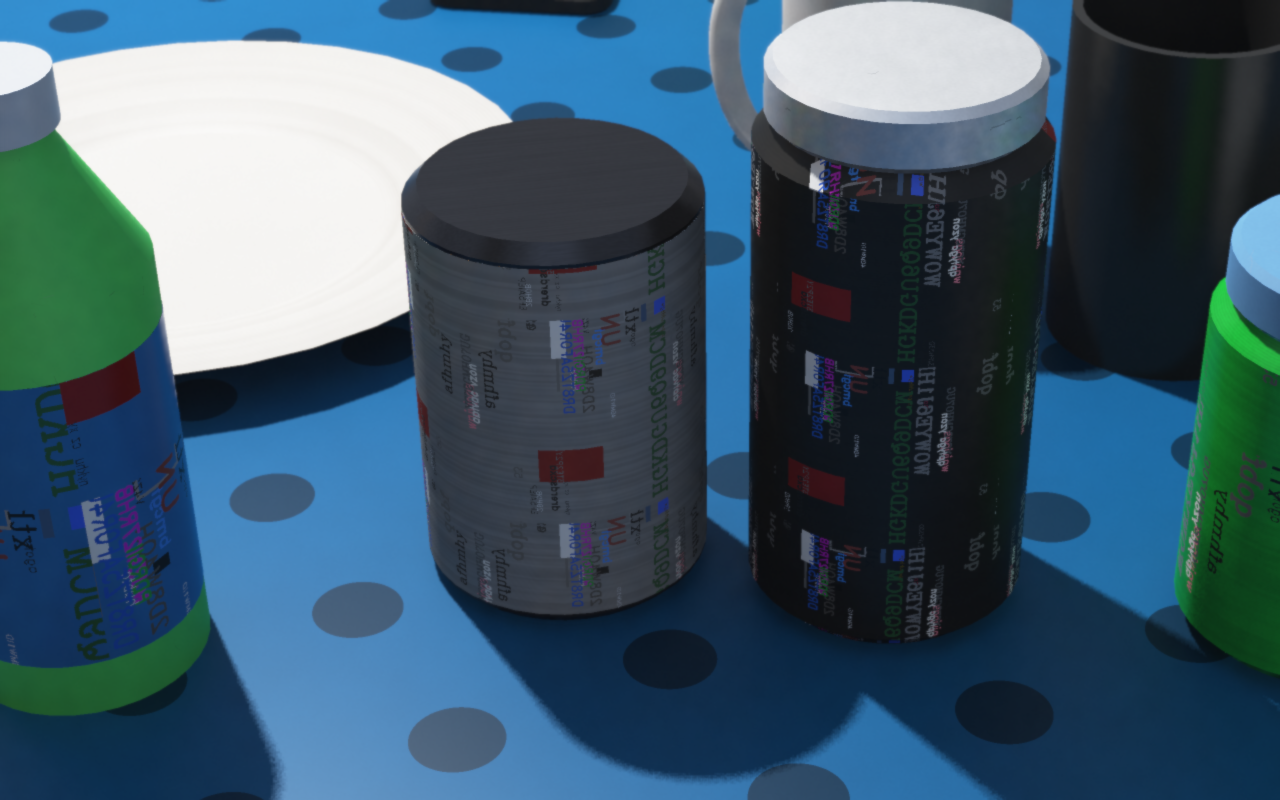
Question: Tell me whether pixel (584, 550) is closer to the camera than pixel (466, 5).
(a) Yes
(b) No
Answer: a

Question: Tell me whether pixel (417, 448) is closer to the camera than pixel (448, 739).
(a) Yes
(b) No
Answer: b

Question: Tell me whether pixel (407, 402) is closer to the camera than pixel (487, 477).
(a) Yes
(b) No
Answer: b

Question: How far away from the viewer does the jar located at (895, 315) sit?
(a) 51.8 cm
(b) 107.4 cm
(c) 222.5 cm
Answer: a

